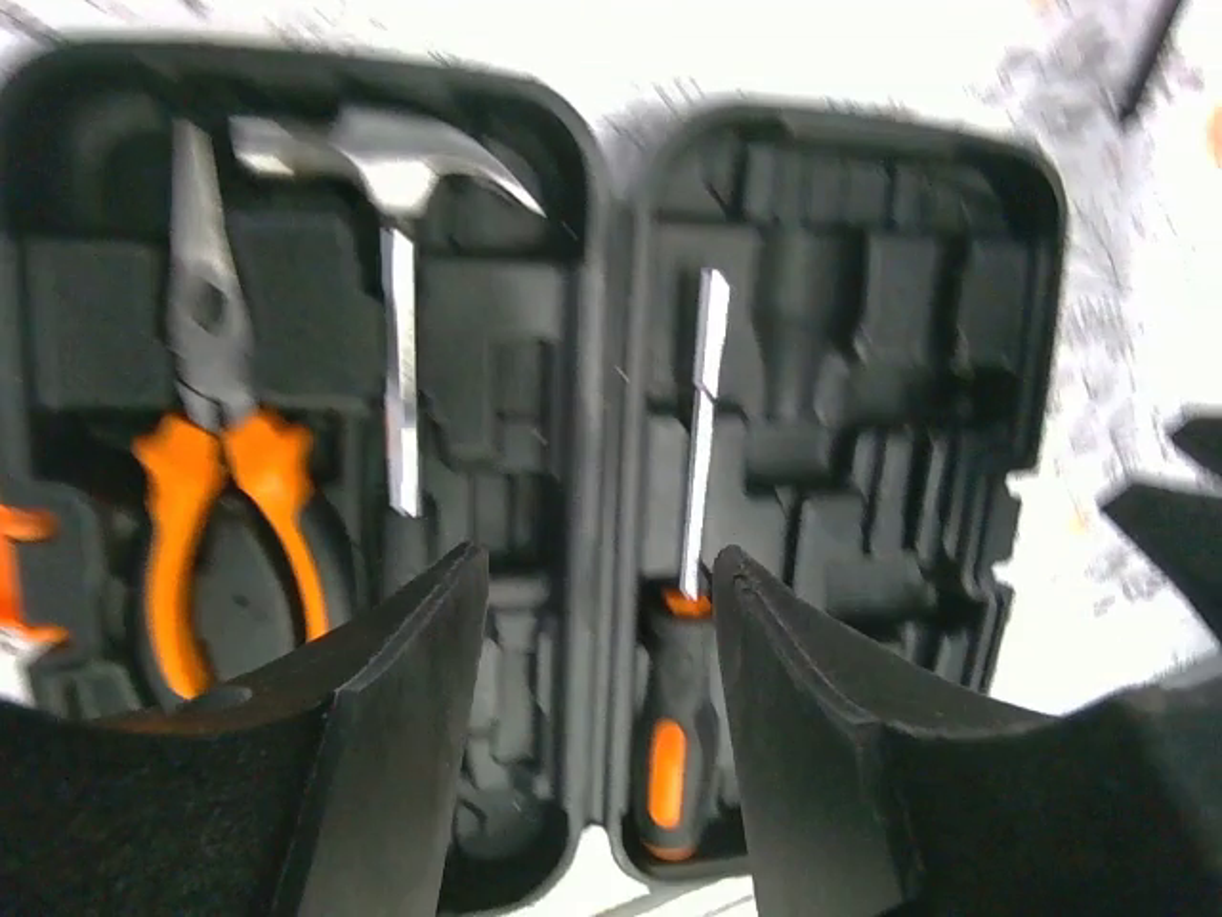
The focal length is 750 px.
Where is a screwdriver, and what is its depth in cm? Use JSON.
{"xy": [676, 726], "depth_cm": 23.9}
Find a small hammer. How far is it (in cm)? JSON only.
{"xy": [396, 153], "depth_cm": 18.2}
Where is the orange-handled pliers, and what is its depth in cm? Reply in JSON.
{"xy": [226, 438], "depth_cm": 19.3}
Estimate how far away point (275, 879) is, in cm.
6.2
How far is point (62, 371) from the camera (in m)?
0.17
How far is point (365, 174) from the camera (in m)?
0.18
